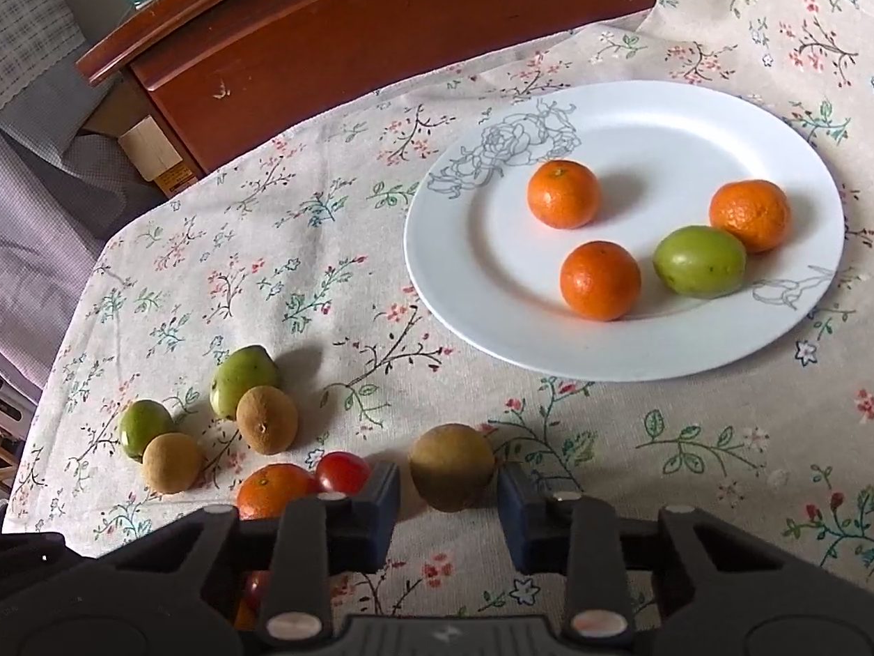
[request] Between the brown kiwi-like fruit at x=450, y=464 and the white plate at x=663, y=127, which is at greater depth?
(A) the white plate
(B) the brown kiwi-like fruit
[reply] (A) the white plate
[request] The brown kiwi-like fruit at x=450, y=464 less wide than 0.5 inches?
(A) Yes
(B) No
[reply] (B) No
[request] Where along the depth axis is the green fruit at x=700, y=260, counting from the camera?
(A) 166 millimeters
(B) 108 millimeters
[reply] (A) 166 millimeters
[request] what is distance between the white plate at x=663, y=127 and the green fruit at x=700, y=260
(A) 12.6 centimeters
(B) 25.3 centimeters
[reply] (A) 12.6 centimeters
